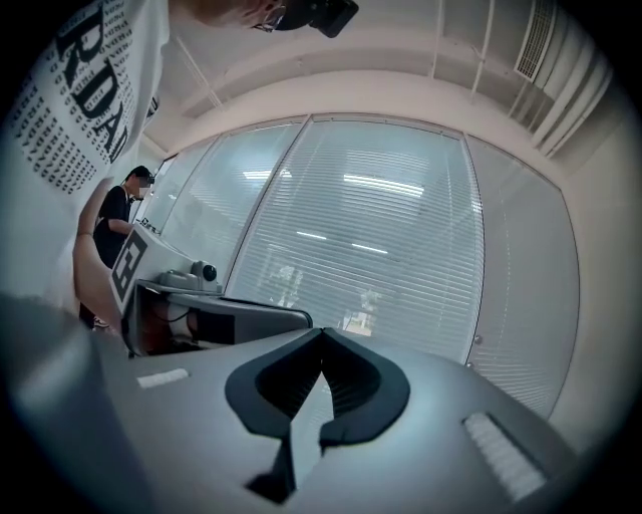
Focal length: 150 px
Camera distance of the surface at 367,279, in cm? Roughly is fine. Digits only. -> 51
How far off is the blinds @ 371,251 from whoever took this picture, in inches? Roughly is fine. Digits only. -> 21
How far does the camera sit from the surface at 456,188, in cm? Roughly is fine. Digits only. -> 50
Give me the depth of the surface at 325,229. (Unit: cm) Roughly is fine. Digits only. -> 57
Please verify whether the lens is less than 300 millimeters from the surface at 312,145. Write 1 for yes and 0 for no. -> 0
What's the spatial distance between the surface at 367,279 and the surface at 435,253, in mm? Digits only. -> 276
